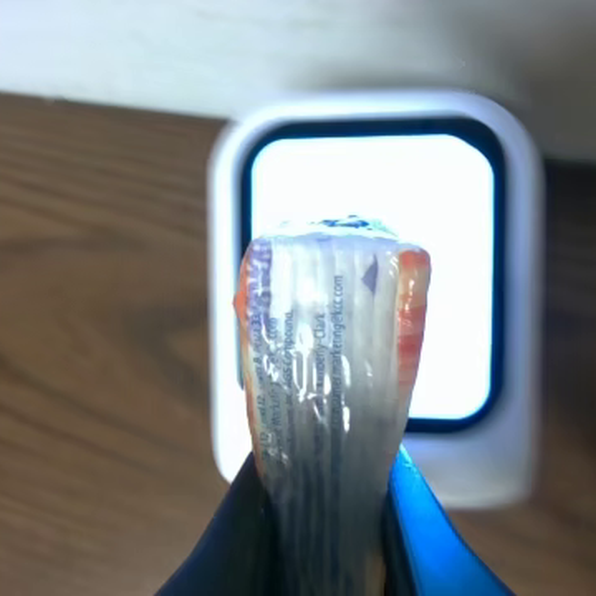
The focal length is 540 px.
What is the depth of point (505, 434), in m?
0.143
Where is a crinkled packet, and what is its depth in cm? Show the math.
Pixel: (331, 278)
Opposite edges: (248, 398), (405, 415)
Apparent span = sqrt((405 - 248)^2 + (415 - 398)^2) = 158 px
Real span ≈ 2.3 cm
Distance from the camera = focal length * real span / apparent span = 540 * 2.3 / 158 = 7.9 cm
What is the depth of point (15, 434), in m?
0.226
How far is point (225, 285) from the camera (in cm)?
15.1
